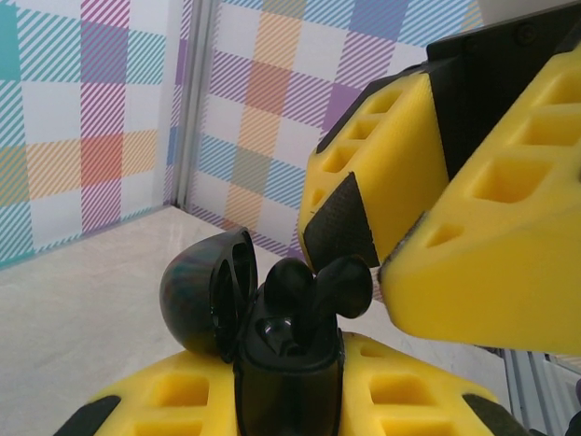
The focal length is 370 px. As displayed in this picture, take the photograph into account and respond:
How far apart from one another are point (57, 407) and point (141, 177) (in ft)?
1.596

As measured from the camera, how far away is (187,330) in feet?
0.244

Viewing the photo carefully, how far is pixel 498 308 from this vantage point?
60 millimetres

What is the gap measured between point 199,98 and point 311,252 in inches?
30.13

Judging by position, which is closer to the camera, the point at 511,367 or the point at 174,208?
the point at 511,367

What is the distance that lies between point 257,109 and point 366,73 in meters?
0.230

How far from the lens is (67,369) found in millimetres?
402

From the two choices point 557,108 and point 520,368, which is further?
point 520,368

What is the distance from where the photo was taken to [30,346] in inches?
16.38

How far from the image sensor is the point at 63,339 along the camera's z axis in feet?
1.431

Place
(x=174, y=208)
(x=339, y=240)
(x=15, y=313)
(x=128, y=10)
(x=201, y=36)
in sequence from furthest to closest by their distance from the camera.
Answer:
(x=174, y=208), (x=201, y=36), (x=128, y=10), (x=15, y=313), (x=339, y=240)

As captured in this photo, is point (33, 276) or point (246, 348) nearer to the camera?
point (246, 348)

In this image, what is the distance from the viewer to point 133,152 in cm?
71.4

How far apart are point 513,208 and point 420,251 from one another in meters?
0.016

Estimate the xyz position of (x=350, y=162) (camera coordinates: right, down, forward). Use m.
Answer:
(0.016, -0.015, 0.097)

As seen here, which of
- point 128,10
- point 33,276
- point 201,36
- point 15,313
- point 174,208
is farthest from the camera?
point 174,208

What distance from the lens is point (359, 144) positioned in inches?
3.96

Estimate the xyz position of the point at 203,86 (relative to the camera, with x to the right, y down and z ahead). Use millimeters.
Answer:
(-185, -281, 779)

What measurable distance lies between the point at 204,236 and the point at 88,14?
0.413 m

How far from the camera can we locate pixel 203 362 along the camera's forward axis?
0.249 feet

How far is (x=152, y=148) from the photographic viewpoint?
756mm

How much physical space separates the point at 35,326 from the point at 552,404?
2.343ft

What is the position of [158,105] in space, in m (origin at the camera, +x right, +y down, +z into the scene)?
(-0.265, -0.224, 0.727)
